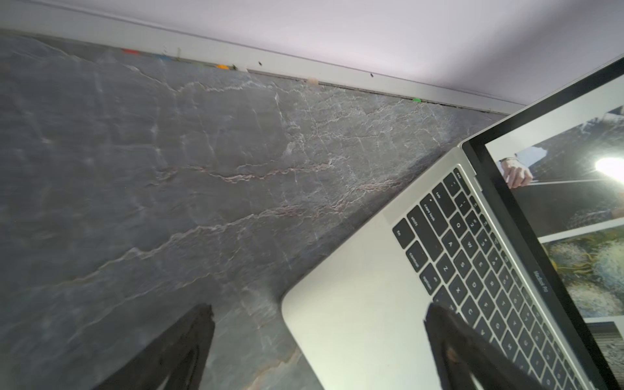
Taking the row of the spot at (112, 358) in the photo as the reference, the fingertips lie above it.
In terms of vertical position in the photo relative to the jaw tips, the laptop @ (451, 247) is further up.
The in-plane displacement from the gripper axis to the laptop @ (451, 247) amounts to 4.6in right and 1.4in down.
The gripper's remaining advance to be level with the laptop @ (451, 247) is 3.4in.
